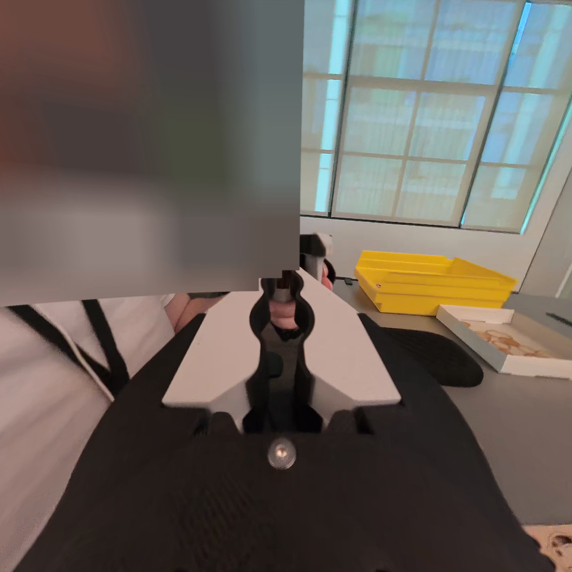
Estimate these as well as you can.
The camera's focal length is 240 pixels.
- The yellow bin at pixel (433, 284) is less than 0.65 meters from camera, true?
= Yep.
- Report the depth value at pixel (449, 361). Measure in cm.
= 36.7
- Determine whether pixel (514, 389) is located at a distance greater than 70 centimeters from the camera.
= Nope.
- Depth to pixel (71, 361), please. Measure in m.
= 0.183
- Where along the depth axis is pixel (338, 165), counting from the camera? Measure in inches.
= 106.3
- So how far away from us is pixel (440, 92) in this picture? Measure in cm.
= 244.5
